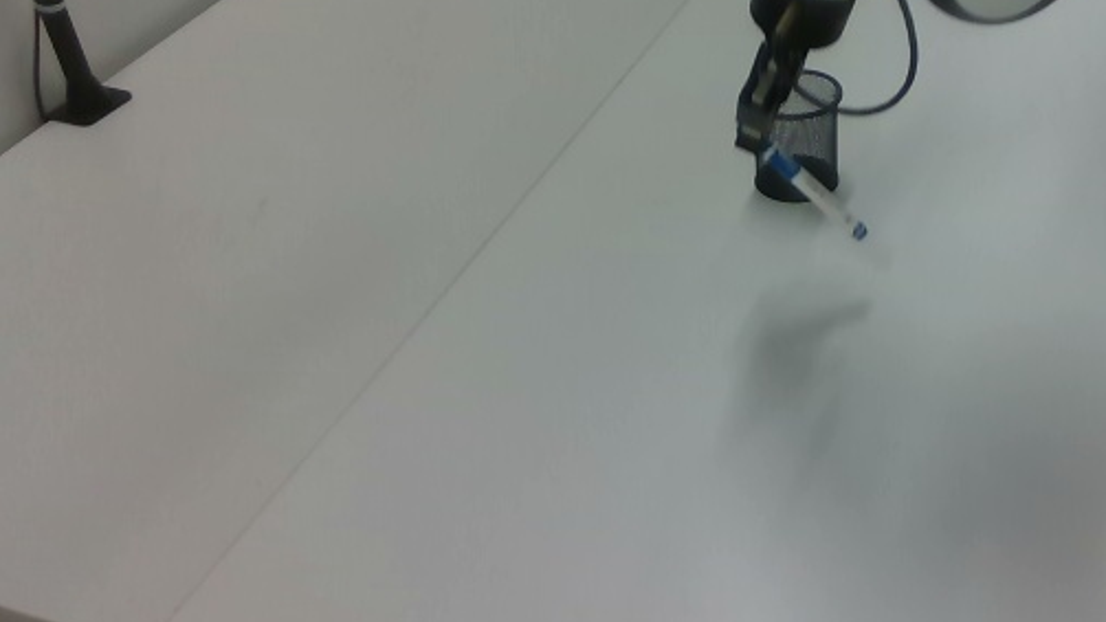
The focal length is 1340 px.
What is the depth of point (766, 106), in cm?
99.2
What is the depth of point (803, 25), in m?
0.968
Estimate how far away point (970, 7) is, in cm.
84.0
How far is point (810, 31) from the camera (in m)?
0.973
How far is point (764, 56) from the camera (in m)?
0.995
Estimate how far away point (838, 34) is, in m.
0.991
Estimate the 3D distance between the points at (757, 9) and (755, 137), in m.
0.122
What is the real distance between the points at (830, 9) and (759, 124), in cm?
11.2
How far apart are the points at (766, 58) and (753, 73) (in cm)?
3.9
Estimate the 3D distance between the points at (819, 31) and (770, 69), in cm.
4.8
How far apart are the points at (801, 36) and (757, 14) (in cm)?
3.8
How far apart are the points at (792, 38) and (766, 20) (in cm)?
2.3
